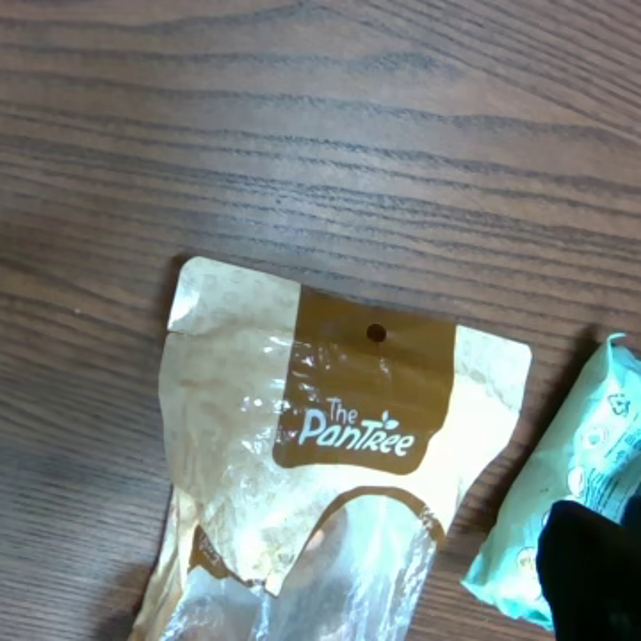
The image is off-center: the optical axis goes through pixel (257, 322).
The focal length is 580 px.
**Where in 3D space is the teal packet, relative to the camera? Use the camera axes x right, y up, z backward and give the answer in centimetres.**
(15.6, -4.9, -23.5)

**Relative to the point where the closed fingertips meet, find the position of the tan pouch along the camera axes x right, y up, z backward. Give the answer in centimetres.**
(3.0, 0.5, -11.1)

